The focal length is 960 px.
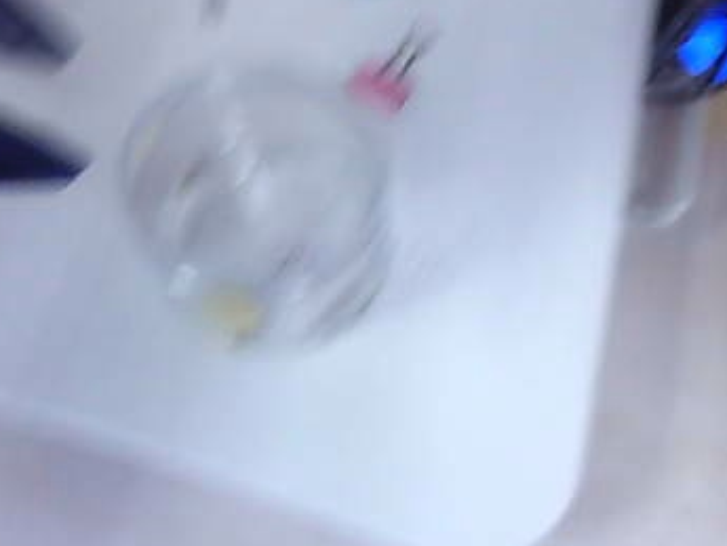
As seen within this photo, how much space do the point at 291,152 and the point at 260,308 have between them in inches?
3.07

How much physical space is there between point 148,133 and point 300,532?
19.2 centimetres

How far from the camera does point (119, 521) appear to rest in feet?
1.40

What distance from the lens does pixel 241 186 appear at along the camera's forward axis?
1.428 feet

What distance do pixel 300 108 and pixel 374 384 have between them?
0.460ft

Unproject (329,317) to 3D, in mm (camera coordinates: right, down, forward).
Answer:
(-14, 19, 406)

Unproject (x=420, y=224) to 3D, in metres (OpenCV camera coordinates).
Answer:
(0.025, -0.021, 0.424)

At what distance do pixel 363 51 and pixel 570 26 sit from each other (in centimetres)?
10.2

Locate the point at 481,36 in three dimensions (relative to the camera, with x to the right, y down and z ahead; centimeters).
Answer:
(5.8, -11.5, 47.0)

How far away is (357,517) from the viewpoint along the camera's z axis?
0.37 m

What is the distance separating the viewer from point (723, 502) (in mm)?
423

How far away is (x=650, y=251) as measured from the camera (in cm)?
48.1

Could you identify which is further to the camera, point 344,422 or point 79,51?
point 79,51

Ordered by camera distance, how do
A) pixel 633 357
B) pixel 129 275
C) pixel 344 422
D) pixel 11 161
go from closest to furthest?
pixel 11 161, pixel 344 422, pixel 129 275, pixel 633 357

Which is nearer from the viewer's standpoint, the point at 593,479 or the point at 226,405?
the point at 226,405

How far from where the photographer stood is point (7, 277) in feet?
1.37

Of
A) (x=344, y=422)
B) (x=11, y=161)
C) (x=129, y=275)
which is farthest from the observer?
(x=129, y=275)

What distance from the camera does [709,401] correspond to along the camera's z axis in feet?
1.46

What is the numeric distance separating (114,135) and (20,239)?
6.3 centimetres

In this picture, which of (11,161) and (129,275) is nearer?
(11,161)

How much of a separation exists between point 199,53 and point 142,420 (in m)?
0.18

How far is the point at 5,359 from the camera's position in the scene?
0.40 meters

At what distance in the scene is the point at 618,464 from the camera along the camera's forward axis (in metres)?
0.43
